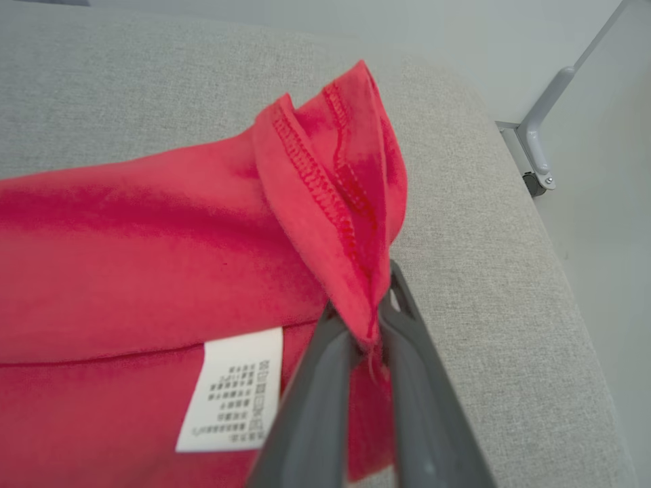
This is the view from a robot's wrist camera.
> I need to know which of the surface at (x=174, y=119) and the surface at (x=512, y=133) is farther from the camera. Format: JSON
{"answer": "surface at (x=512, y=133)"}
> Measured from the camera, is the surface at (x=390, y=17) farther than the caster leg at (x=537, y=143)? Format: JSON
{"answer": false}
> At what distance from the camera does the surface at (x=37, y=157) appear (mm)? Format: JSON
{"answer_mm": 202}
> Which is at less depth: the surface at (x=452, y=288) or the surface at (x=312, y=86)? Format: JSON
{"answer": "surface at (x=452, y=288)"}
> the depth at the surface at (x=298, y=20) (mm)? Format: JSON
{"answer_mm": 598}
